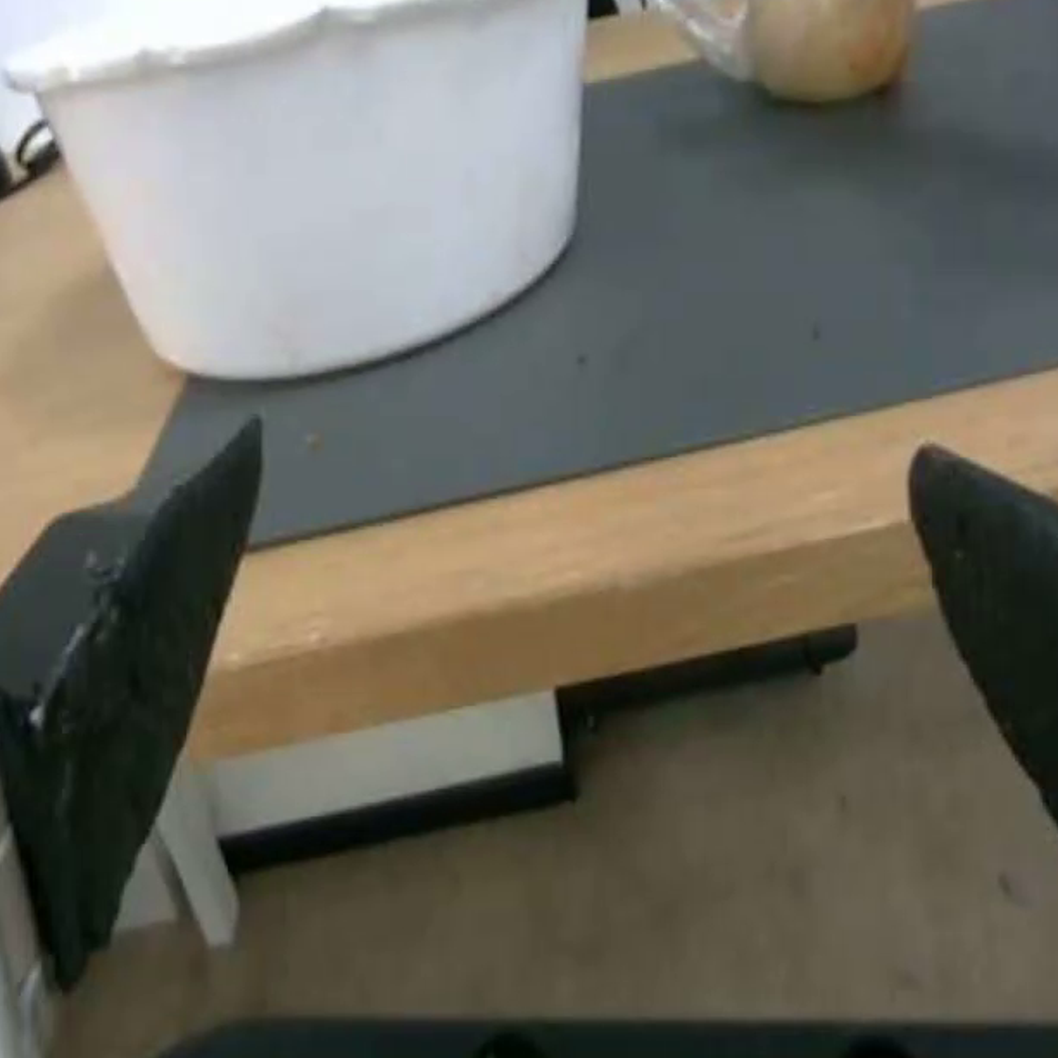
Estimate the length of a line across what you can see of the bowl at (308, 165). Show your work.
Physical size ≈ 17.9 cm
Endpoints: (89, 209), (580, 112)
Size in the image = √((580 − 89)² + (209 − 112)²) = 500 px
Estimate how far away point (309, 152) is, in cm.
26.2
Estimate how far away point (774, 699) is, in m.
1.213
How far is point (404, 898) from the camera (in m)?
1.090
